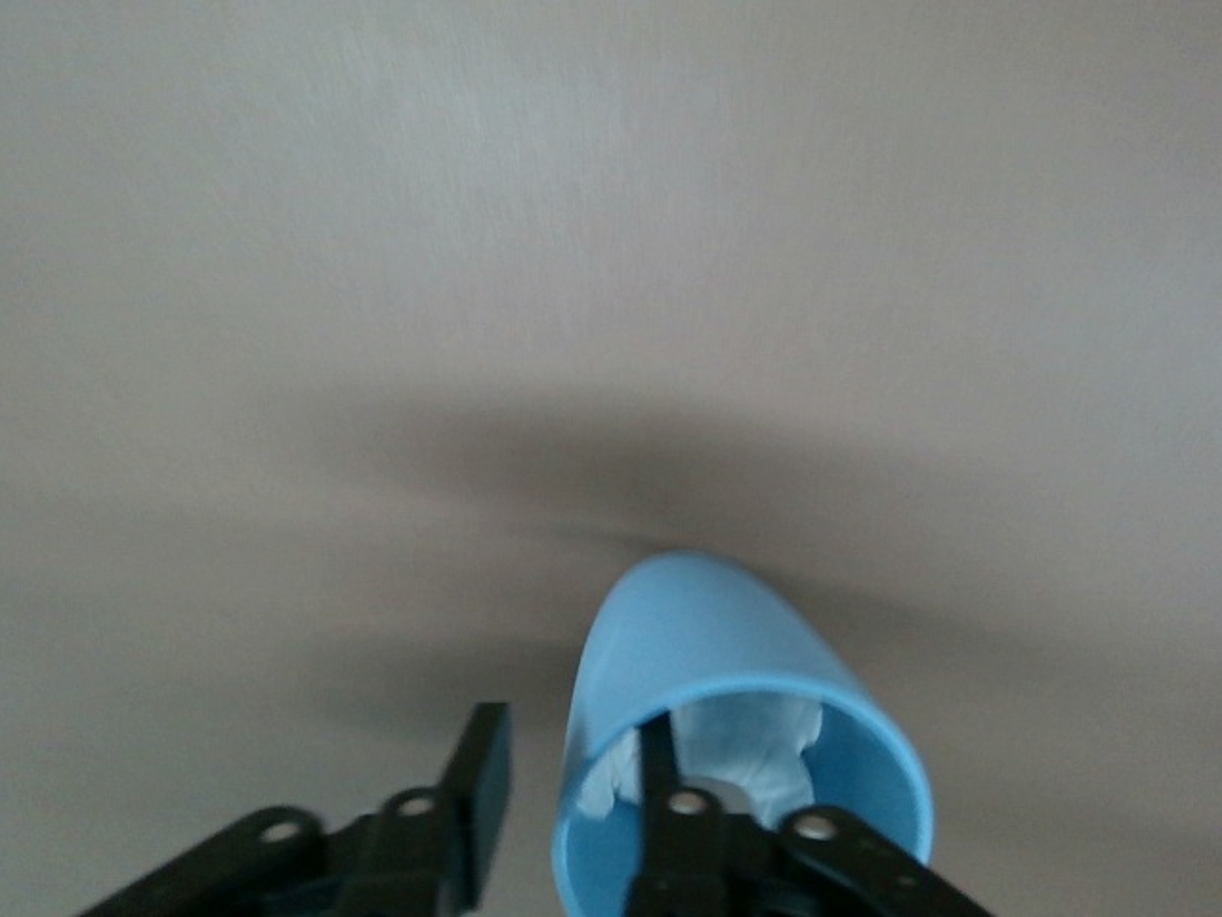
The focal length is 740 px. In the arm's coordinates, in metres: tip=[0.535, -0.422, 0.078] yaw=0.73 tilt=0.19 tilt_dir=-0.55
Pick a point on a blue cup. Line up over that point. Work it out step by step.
Blue cup: at (690, 629)
Where the gripper would land: (570, 746)
Error right in the picture: about 0.029 m
Error up in the picture: about 0.020 m
Picture right, in the arm's axes = (cos(yaw), sin(yaw)) = (cos(0.73), sin(0.73)) = (0.745, 0.667)
Picture up, in the arm's axes = (-sin(yaw), cos(yaw)) = (-0.667, 0.745)
Move = error right * picture right + error up * picture up = 0.029 * (0.745, 0.667) + 0.020 * (-0.667, 0.745) = (0.008, 0.034) m
Target = tip + move = (0.535, -0.422) + (0.008, 0.034) = (0.543, -0.388) m
Distance to move = sqrt(0.008^2 + 0.034^2) = 0.035 m
Lined up before the move (within 0.02 m)? 0.035 >= 0.02, so no
